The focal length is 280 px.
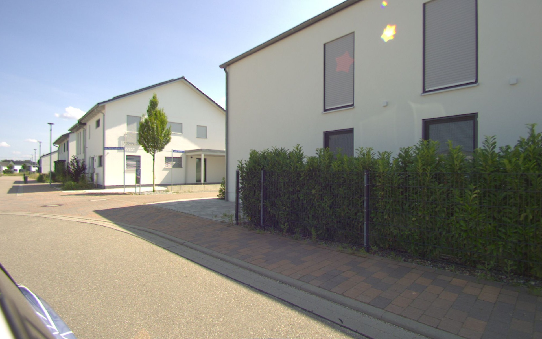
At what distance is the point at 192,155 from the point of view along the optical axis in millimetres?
23785

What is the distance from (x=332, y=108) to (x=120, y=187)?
18674mm

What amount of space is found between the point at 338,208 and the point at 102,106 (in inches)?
813

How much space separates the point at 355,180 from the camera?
5.06 meters

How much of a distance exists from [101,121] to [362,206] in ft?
74.2

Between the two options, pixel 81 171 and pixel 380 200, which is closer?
pixel 380 200

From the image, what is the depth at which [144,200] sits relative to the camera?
13.7m

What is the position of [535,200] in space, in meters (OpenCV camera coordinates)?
(3.21, 0.37, 3.36)

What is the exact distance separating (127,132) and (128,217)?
15097 millimetres

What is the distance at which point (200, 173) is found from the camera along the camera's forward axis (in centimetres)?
2254

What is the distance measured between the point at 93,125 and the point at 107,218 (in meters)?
19.1

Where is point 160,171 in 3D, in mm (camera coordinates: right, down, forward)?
(-8840, 208, 23464)

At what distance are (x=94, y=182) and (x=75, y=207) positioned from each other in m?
14.0

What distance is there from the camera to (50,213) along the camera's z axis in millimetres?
9970

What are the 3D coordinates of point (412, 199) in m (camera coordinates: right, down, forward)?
(2.29, 0.47, 4.42)

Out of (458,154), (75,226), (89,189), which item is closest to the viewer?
(458,154)

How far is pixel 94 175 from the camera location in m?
23.7

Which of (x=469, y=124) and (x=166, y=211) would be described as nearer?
(x=469, y=124)

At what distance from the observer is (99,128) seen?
22258mm

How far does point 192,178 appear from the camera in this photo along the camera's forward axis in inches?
998

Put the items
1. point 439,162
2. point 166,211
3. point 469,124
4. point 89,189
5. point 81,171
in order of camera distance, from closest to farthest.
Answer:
point 439,162, point 469,124, point 166,211, point 89,189, point 81,171

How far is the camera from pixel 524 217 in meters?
3.39

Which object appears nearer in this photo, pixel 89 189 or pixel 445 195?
pixel 445 195
